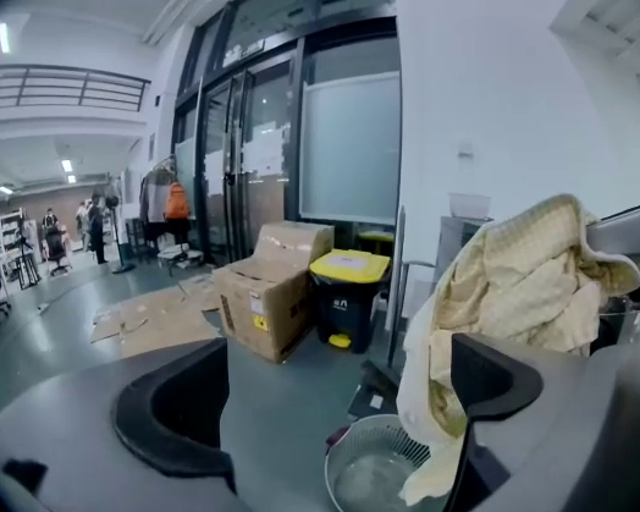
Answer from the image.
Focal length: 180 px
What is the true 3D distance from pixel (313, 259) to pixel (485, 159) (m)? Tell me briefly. In the real scene, pixel (313, 259) and pixel (485, 159) are separated by 1.19 meters, point to point.
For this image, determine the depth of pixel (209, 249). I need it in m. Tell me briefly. The z-distance from the camera to pixel (209, 249) is 2.53 meters.
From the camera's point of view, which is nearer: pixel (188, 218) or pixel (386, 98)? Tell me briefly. Of the two, pixel (188, 218) and pixel (386, 98), the one nearest the camera is pixel (386, 98).
